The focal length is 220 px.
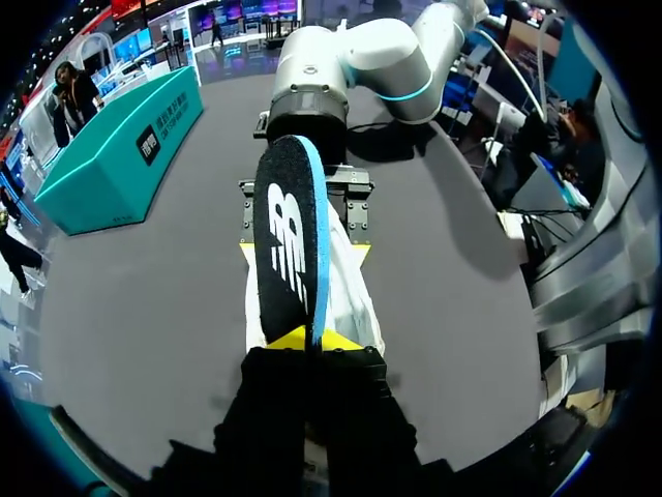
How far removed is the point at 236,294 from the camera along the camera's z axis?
8.72 inches

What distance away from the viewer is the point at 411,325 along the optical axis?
0.706 feet

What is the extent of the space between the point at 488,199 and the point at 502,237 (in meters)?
0.086

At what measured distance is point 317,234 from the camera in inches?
3.45

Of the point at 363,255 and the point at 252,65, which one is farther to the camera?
the point at 252,65

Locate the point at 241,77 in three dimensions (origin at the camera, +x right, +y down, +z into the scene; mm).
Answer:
(-288, -599, 556)

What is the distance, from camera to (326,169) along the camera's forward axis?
19.9cm

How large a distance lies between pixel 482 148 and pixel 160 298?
1.773 metres

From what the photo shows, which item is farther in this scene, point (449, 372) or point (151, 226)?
point (151, 226)

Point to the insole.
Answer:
(291,229)

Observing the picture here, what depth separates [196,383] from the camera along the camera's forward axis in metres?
0.169

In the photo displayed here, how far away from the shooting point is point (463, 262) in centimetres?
25.6

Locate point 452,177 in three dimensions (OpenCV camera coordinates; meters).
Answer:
(0.238, -0.130, 0.340)

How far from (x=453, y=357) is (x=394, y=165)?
11.89 inches

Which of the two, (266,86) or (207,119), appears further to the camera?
(266,86)

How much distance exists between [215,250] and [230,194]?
0.090m

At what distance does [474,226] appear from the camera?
28.9 centimetres

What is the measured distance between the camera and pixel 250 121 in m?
0.385
